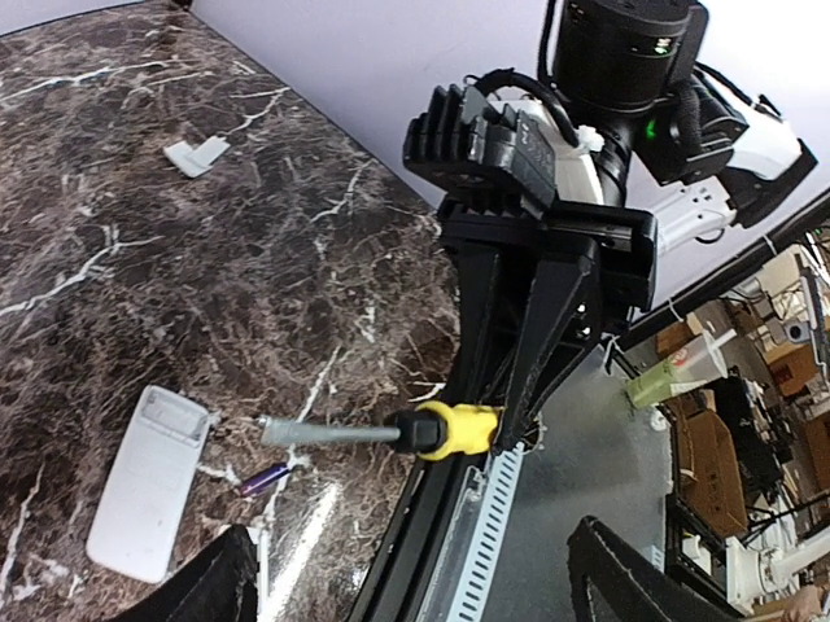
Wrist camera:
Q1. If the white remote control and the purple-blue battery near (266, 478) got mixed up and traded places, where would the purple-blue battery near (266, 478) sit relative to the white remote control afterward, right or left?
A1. left

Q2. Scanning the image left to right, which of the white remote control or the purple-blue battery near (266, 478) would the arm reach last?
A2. the purple-blue battery

